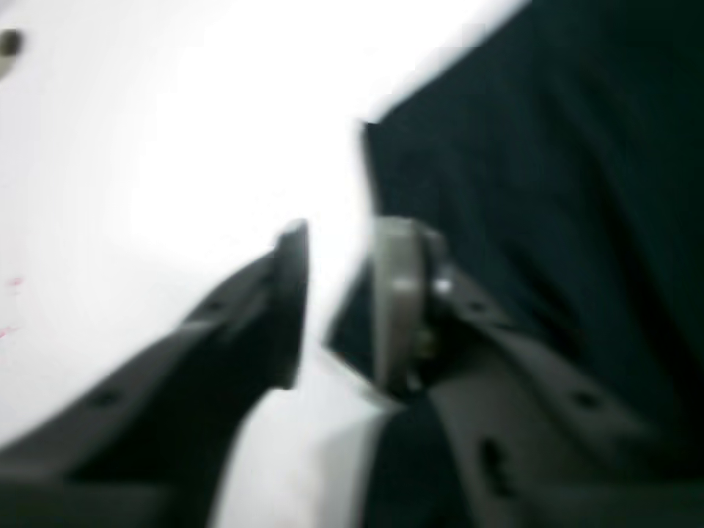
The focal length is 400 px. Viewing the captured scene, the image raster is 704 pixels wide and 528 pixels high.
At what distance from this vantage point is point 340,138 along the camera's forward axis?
0.243 metres

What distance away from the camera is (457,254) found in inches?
7.98

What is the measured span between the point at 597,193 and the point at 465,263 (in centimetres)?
7.3

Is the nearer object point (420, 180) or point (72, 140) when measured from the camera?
point (420, 180)

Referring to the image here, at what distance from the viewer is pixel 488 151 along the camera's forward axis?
0.216m

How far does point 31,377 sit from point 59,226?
11.1 cm

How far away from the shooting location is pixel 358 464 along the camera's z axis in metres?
0.192

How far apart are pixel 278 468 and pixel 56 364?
17.3cm

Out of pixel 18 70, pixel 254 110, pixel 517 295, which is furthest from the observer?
pixel 18 70

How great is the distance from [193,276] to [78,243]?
0.110 meters

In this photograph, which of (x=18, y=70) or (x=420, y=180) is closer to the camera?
(x=420, y=180)

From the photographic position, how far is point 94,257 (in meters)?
0.278

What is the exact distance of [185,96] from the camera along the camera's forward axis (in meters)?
0.295

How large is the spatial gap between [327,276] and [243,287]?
132mm

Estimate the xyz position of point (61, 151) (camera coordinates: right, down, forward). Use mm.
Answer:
(-239, -92, 326)

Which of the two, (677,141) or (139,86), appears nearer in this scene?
(677,141)

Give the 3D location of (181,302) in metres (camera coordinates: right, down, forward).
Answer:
(-0.104, 0.024, 0.244)

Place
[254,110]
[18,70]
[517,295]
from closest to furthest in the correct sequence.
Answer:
[517,295], [254,110], [18,70]

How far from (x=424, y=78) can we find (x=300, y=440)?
215 millimetres

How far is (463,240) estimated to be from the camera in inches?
8.06

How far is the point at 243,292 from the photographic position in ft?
0.292

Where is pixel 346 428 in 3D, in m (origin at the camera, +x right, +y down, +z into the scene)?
(-0.003, 0.083, 0.199)

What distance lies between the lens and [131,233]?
27.4cm
